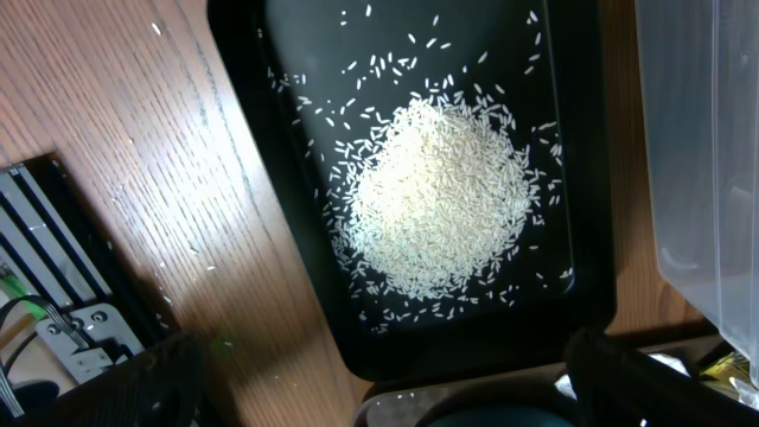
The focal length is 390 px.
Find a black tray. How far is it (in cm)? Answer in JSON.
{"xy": [499, 337], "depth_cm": 28.8}
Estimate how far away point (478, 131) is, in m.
0.245
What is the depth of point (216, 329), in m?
0.317
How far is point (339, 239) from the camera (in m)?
0.277
